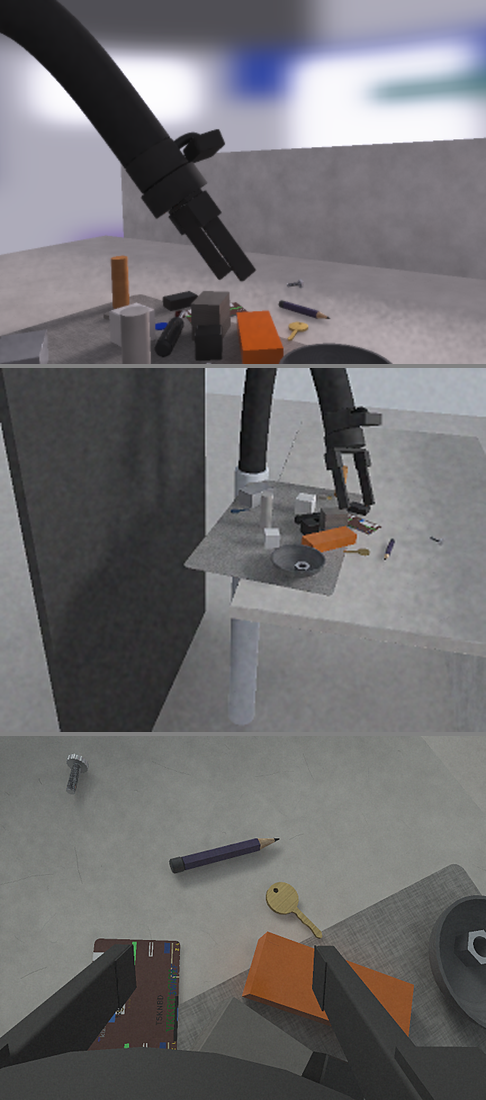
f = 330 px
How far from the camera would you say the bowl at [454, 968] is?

around 26.7 centimeters

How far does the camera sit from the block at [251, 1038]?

around 17.5 centimeters

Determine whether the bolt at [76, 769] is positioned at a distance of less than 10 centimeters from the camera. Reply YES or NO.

NO

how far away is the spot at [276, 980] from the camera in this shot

around 21.2 centimeters

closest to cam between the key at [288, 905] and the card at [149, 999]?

the card

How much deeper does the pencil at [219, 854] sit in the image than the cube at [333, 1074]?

around 4.9 centimeters

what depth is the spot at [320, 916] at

around 25.9 centimeters

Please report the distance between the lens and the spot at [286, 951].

around 21.9 centimeters

